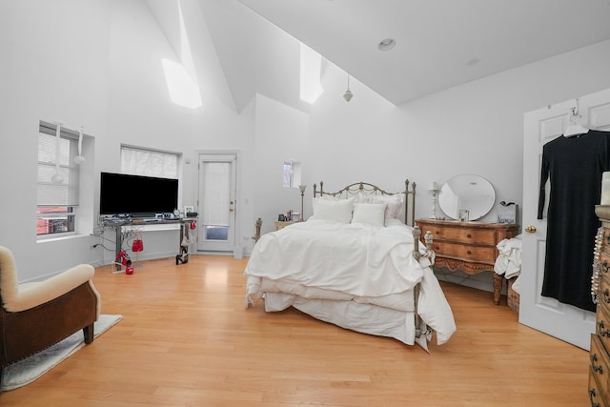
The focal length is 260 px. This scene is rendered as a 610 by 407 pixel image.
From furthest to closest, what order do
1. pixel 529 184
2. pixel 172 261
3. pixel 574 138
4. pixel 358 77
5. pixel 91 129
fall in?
1. pixel 172 261
2. pixel 91 129
3. pixel 358 77
4. pixel 529 184
5. pixel 574 138

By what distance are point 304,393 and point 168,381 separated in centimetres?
86

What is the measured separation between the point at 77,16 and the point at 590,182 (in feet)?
21.0

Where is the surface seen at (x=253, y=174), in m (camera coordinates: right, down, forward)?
(-1.07, -0.59, 5.36)

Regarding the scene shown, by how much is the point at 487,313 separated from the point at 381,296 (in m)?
1.47

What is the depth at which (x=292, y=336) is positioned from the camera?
2.20 m

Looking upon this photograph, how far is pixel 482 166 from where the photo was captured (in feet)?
11.6

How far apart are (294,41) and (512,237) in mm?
4822

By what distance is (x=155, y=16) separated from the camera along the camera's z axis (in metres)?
4.91

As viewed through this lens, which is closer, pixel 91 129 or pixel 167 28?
pixel 91 129

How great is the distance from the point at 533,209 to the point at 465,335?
1318mm

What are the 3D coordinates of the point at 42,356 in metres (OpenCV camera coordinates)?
(-1.86, 1.09, 1.84)

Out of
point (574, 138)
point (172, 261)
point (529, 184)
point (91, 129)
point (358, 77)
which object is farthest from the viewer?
point (172, 261)

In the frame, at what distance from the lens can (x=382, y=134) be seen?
4.64 m

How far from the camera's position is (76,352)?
1.93m

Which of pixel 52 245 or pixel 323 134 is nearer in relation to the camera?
pixel 52 245

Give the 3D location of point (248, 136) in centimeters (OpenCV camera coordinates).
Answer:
(-119, -140, 547)

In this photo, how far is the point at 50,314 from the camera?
5.63 feet

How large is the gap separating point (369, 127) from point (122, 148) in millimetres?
4570

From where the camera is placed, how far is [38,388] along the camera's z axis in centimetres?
156

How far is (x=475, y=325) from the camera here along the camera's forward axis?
245cm

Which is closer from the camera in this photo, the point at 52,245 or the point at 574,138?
the point at 574,138

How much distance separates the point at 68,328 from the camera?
184cm
